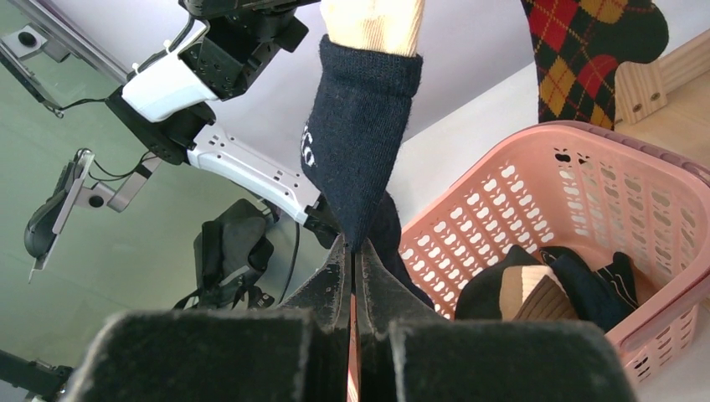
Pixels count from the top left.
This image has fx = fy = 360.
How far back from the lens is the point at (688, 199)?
It's about 23.2 cm away.
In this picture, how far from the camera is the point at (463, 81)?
About 76.5 cm from the camera.
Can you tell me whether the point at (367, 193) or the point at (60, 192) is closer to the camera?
I'd say the point at (367, 193).
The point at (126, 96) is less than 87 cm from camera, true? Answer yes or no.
Yes
